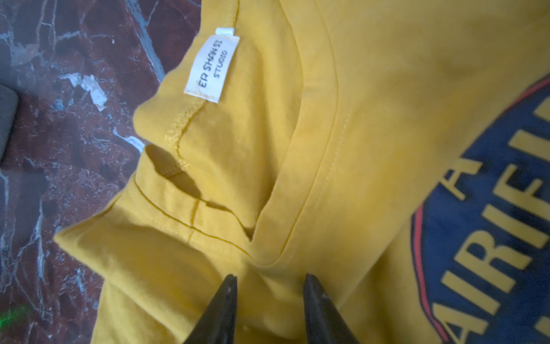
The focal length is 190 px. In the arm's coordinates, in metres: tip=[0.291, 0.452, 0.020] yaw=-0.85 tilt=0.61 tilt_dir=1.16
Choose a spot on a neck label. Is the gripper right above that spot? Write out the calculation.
Neck label: pixel (212, 68)
Spot straight below the gripper: (266, 282)
Error right in the picture: about -0.028 m
Error up in the picture: about 0.103 m
Picture right, in the arm's axes = (cos(yaw), sin(yaw)) = (cos(-0.85), sin(-0.85)) = (0.660, -0.751)
Picture up, in the arm's axes = (-sin(yaw), cos(yaw)) = (0.751, 0.660)
Move = error right * picture right + error up * picture up = -0.028 * (0.660, -0.751) + 0.103 * (0.751, 0.660) = (0.059, 0.089) m
New position = tip + move = (0.291, 0.452) + (0.059, 0.089) = (0.350, 0.541) m
Distance to move = sqrt(0.059^2 + 0.089^2) = 0.107 m
Lined up (within 0.02 m)? 0.107 >= 0.02, so no
